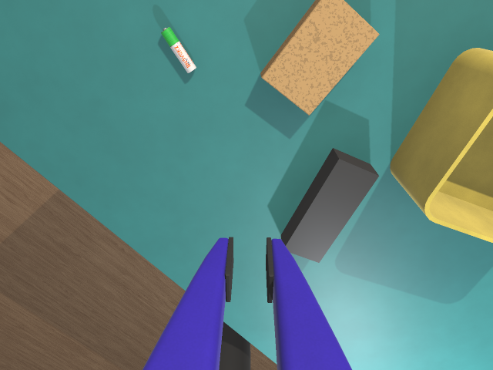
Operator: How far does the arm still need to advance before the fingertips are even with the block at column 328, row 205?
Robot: The block at column 328, row 205: 19.9 centimeters.
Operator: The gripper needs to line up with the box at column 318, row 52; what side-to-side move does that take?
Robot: Maybe 6.1 centimeters to the right.
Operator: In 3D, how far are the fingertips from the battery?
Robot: 23.7 centimeters in a straight line.
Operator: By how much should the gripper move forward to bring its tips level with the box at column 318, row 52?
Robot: That'd be 20.4 centimeters.
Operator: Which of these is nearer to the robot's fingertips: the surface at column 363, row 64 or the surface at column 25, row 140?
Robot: The closer one is the surface at column 363, row 64.
